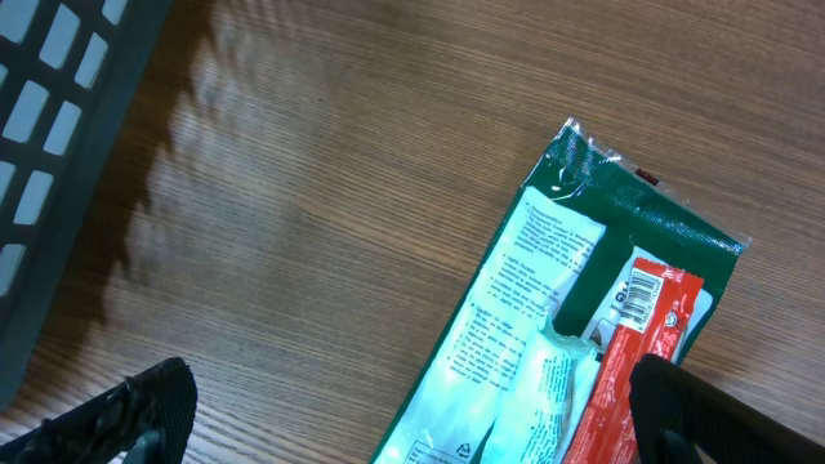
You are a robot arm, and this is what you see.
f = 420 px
Operator: Am I, at my fingertips, closer than 30 cm to the green packet? Write 1 for yes and 0 for no.
Robot: 1
